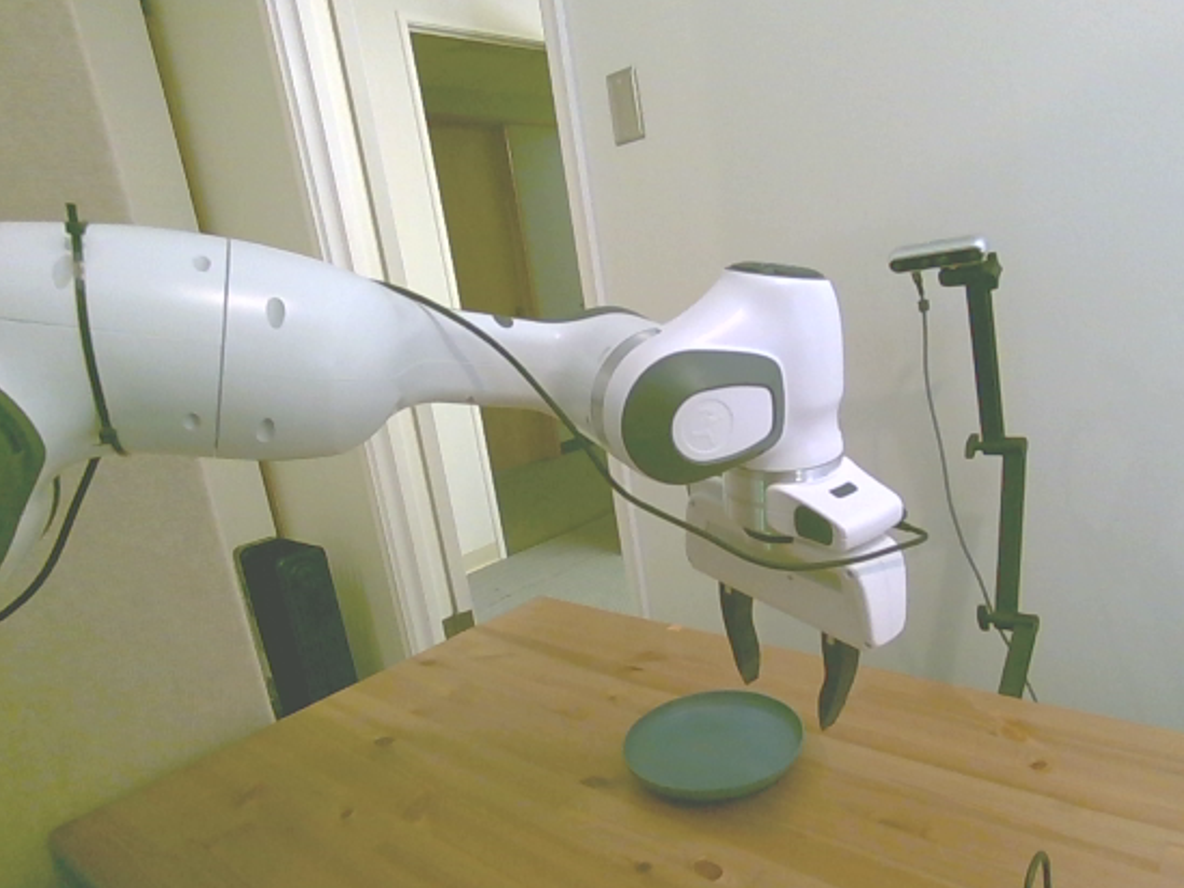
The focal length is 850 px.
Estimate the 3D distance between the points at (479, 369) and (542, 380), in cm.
4.8
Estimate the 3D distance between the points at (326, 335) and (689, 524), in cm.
36.2
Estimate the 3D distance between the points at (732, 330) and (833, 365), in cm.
7.8
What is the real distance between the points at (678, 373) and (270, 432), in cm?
22.0
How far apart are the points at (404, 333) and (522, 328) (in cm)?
12.6
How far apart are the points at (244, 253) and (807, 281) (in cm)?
31.5
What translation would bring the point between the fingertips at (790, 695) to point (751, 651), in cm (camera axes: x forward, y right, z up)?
1.7, -3.0, 3.2
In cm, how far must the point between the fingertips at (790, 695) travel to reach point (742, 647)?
5.4
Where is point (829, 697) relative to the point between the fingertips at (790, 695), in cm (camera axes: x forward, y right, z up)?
-5.5, 2.1, 1.1
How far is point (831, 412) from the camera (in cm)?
56.6
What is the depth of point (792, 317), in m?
0.53
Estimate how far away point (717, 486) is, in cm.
67.3
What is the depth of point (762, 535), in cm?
60.7
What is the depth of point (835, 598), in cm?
58.7
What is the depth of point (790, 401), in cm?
54.5
